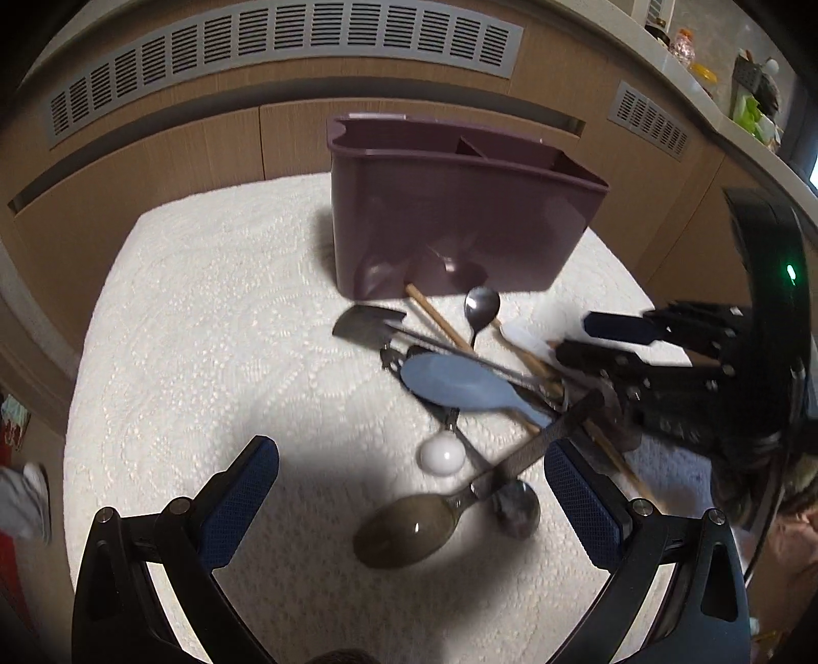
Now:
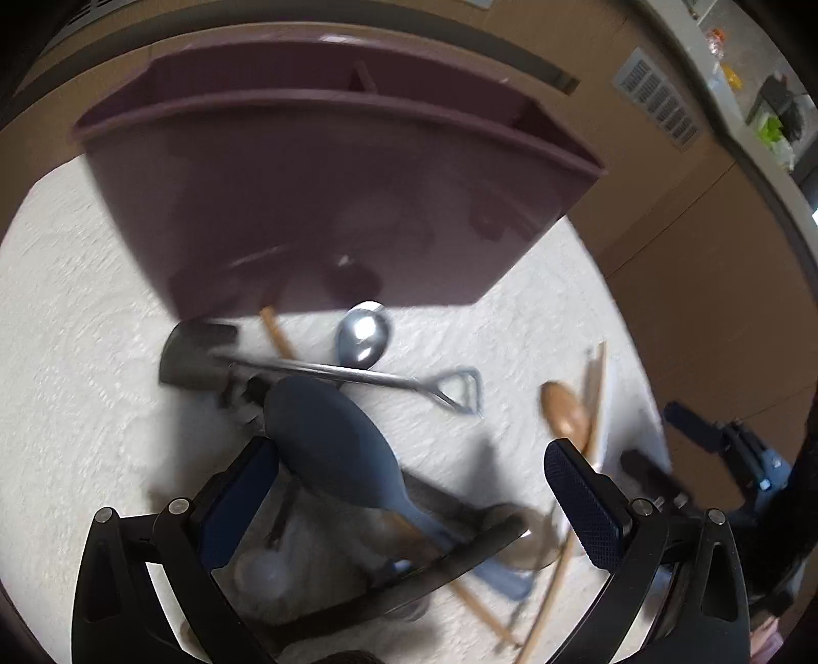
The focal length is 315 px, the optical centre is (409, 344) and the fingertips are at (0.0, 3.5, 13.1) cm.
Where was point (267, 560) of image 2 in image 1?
[443, 445]
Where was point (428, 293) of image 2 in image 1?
[516, 282]
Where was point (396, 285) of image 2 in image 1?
[496, 275]
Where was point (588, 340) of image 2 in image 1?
[626, 313]
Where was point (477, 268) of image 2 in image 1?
[543, 265]
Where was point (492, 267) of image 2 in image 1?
[552, 264]
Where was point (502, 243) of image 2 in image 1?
[556, 247]
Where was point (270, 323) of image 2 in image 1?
[425, 302]
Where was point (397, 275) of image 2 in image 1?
[496, 269]
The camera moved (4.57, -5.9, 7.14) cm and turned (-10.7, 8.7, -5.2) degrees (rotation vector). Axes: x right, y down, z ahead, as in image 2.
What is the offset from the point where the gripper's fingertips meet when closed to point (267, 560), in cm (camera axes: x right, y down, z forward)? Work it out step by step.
In image 1: (443, 445)
Lens distortion: too large to triangulate
Depth by eye ≈ 9.3 cm
Right of the camera ≈ -5.6 cm
Down from the camera ≈ 8.5 cm
From the fingertips = (right, down, depth) - fingertips = (-5.6, 8.5, 9.3) - (0.0, 3.5, 13.1) = (-5.6, 5.0, -3.8) cm
Between the fingers? no
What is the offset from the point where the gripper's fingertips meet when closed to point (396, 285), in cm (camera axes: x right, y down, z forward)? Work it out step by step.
In image 1: (496, 275)
Lens distortion: too large to triangulate
Depth by eye ≈ 12.6 cm
Right of the camera = (x - centre x) · depth / focal length = (396 - 409) · 12.6 / 315 = -0.5 cm
Down from the camera = (y - centre y) · depth / focal length = (285 - 344) · 12.6 / 315 = -2.4 cm
From the fingertips = (right, down, depth) - fingertips = (-0.5, -2.4, 12.6) - (0.0, 3.5, 13.1) = (-0.5, -5.9, -0.5) cm
Between the fingers? no
